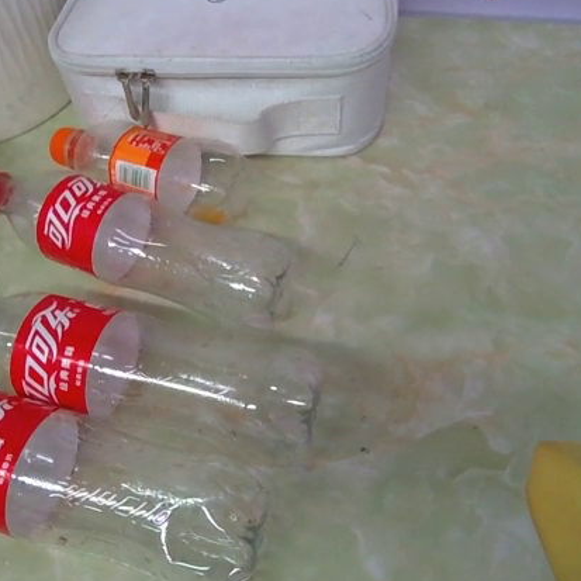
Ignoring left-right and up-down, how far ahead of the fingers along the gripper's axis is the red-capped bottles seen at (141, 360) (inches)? Roughly 6.7 inches
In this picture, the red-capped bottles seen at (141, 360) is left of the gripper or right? Left
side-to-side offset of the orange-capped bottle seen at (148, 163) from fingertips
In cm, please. 6.5 centimeters to the left
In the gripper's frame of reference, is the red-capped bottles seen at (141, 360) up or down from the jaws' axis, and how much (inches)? 3.7 inches down
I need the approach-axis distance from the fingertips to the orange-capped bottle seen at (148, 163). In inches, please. Roughly 11.5 inches
